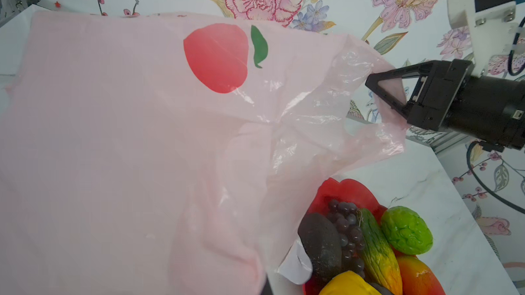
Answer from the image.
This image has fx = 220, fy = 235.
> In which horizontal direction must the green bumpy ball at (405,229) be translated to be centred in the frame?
left
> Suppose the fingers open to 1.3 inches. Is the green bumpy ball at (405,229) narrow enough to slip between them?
nope
